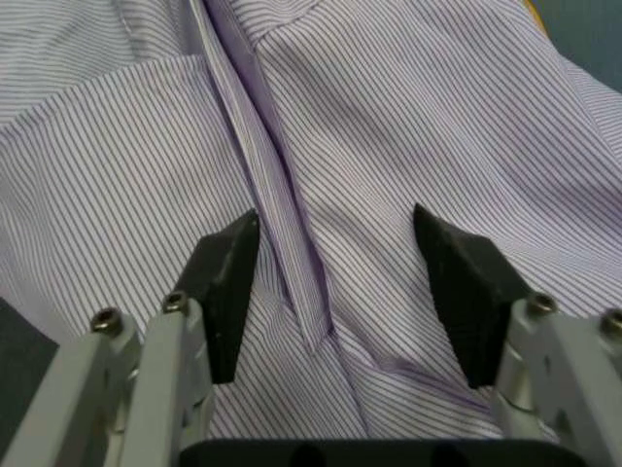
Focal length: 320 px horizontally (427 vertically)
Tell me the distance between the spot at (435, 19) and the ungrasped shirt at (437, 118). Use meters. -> 0.042
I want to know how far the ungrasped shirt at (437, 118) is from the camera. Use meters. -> 0.150
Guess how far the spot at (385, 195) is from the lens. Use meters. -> 0.144
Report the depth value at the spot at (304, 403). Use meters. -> 0.136
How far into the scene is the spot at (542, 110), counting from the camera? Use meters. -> 0.150
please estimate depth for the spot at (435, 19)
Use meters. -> 0.161
